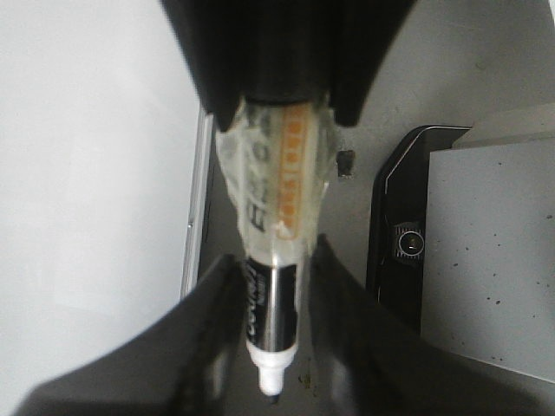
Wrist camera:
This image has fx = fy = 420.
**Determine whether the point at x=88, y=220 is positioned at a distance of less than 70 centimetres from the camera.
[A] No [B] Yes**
[B] Yes

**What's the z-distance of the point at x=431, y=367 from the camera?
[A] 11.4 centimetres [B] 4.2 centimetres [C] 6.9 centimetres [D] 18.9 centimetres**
[C] 6.9 centimetres

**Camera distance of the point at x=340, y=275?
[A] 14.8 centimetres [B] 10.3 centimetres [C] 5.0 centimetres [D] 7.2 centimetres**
[B] 10.3 centimetres

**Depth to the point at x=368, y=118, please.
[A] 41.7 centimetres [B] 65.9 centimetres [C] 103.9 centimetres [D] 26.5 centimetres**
[C] 103.9 centimetres

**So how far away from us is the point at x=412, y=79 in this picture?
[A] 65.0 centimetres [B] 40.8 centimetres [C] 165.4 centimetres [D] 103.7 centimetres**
[D] 103.7 centimetres

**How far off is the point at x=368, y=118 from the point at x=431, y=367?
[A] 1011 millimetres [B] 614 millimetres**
[A] 1011 millimetres

